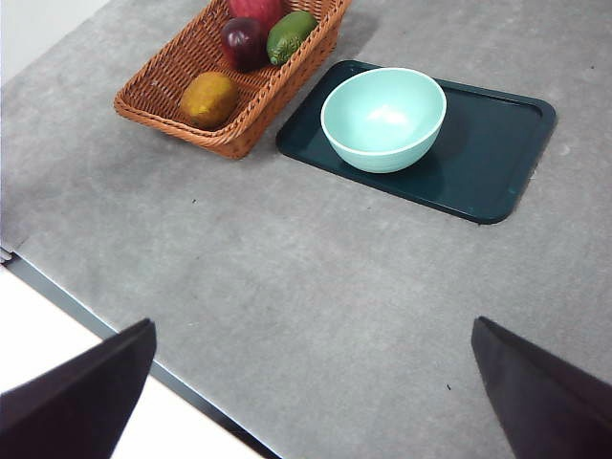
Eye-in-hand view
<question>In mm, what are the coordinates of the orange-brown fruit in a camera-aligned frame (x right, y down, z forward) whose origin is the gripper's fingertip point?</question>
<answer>(-120, -176, 368)</answer>
